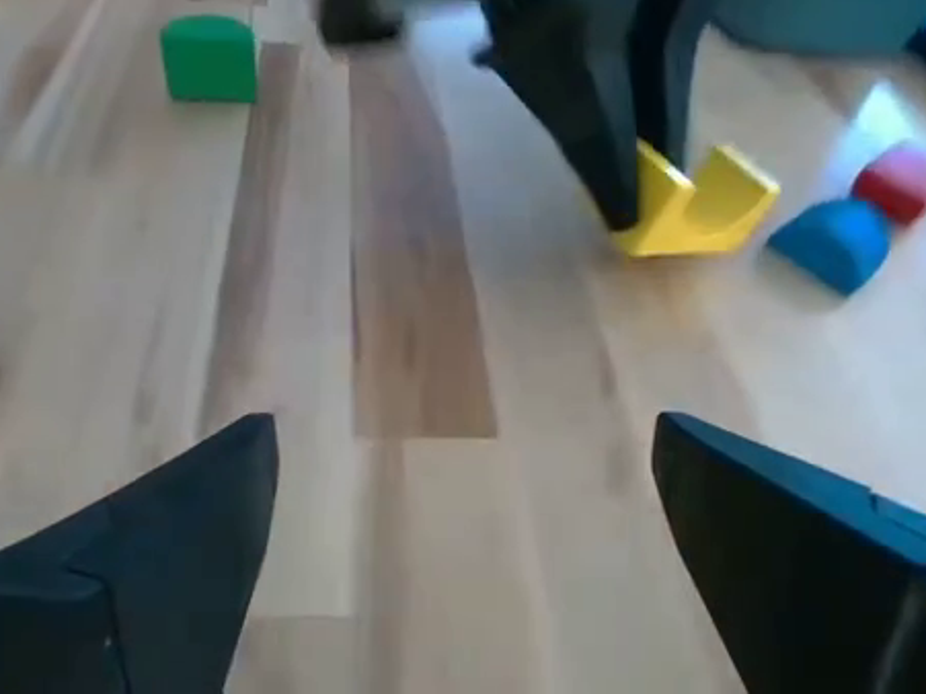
If some code reports x(the red block at <906, 179>) > x(the yellow block at <678, 224>) for this photo, which way across the image, left or right, does its x-axis run? Format: JSON -> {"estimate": "right"}
In a mirrored copy of this image, which would be further right, the green block at <208, 44> or the blue block at <834, 241>? Format: JSON -> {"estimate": "the green block"}
If the yellow block at <678, 224> were knocked straight sideways toward the farther of the photo's left and right edges, which edge would it head for, left or right? Format: JSON -> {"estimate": "left"}
